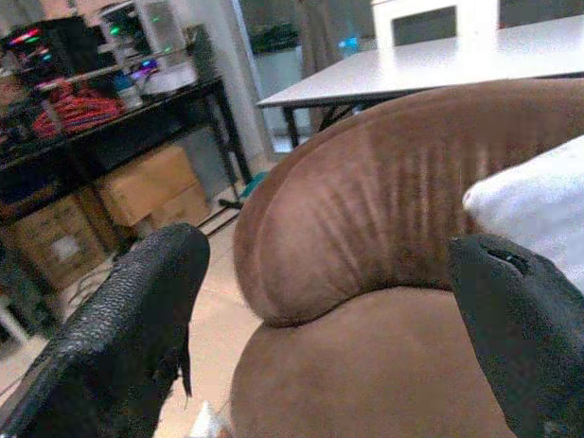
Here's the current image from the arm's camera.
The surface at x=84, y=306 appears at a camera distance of 6.5 centimeters.
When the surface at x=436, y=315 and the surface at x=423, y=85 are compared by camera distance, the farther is the surface at x=423, y=85.
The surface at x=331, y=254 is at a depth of 76.0 centimeters.
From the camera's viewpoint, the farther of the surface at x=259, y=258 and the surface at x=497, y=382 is the surface at x=259, y=258.
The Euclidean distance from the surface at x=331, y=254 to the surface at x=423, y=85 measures 42.3 centimeters.
